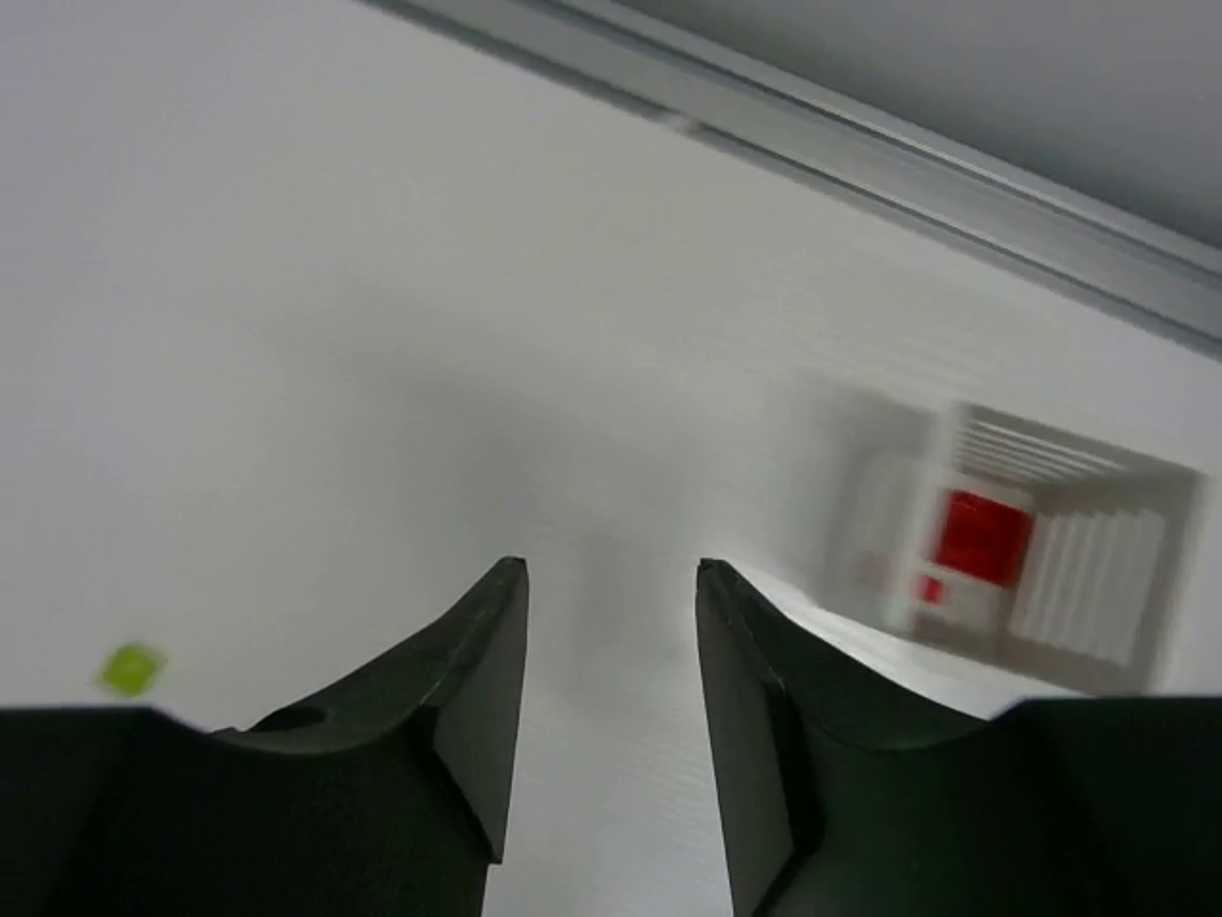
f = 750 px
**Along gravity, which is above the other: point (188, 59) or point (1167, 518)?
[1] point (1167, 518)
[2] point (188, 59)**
1

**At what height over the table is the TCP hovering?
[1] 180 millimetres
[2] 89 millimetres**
1

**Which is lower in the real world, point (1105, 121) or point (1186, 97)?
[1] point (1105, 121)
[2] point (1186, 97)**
1

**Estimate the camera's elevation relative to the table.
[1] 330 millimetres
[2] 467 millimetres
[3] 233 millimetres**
1

